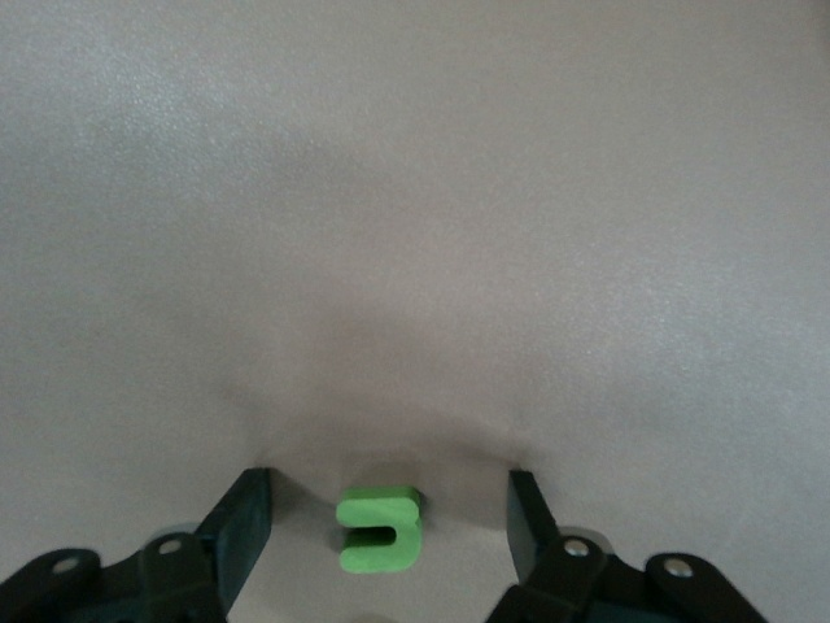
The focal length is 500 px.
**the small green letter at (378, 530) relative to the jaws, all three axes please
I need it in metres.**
left by 0.002 / down by 0.001 / back by 0.013

